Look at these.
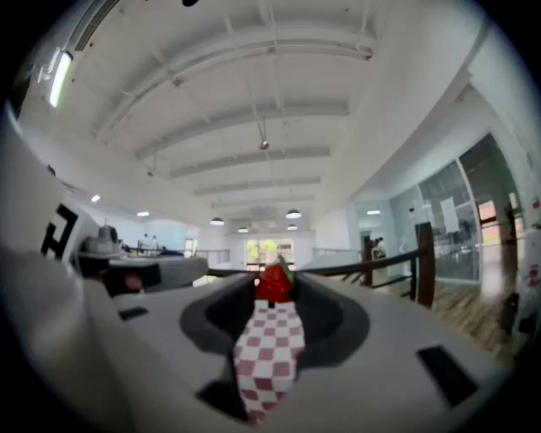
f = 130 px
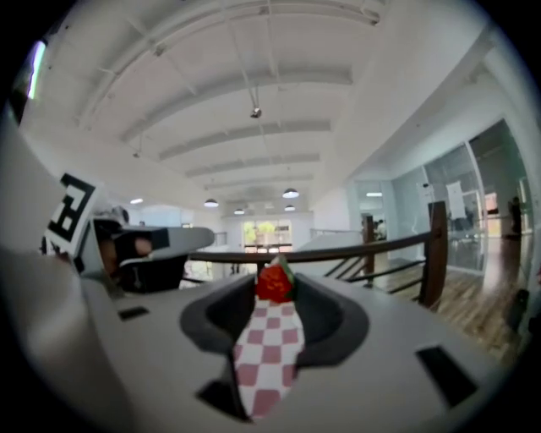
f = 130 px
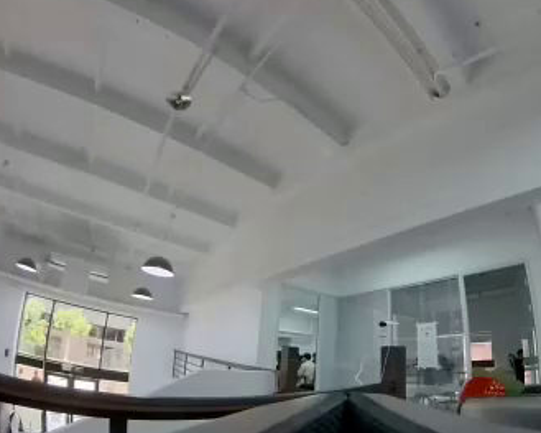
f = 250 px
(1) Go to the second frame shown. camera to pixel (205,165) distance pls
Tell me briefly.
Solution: About 4.52 m.
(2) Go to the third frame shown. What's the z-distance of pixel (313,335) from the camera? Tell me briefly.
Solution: Maybe 4.20 m.
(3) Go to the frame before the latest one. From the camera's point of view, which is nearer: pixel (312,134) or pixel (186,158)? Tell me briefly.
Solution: pixel (312,134)
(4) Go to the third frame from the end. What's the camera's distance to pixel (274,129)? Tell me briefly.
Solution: Around 2.65 m.
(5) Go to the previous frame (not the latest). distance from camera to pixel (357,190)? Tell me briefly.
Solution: I'd estimate 3.08 m.
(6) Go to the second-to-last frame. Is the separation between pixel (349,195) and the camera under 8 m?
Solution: Yes
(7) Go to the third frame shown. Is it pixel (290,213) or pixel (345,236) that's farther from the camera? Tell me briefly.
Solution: That would be pixel (290,213).
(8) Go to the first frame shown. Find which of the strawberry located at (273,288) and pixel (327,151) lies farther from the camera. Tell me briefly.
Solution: Pixel (327,151) is the farther one.
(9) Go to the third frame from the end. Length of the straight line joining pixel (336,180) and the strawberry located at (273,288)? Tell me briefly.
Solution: Close to 3.69 m.
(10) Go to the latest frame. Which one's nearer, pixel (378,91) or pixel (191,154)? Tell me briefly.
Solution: The nearer one is pixel (378,91).
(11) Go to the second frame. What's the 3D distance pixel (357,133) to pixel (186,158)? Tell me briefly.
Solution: Close to 5.11 m.
